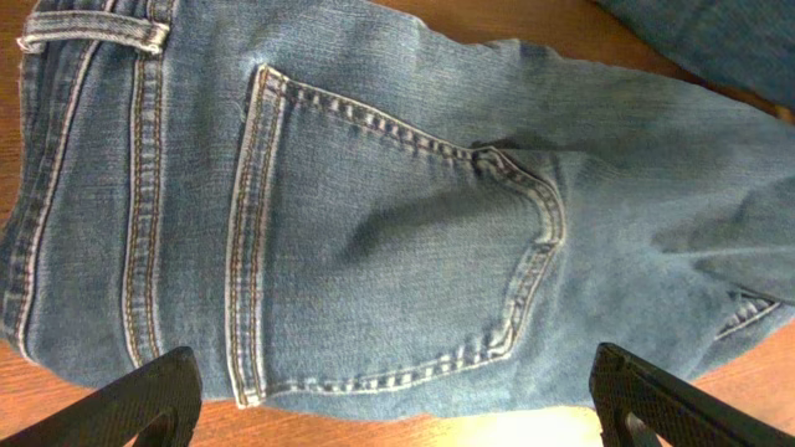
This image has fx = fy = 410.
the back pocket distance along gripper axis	8.2 cm
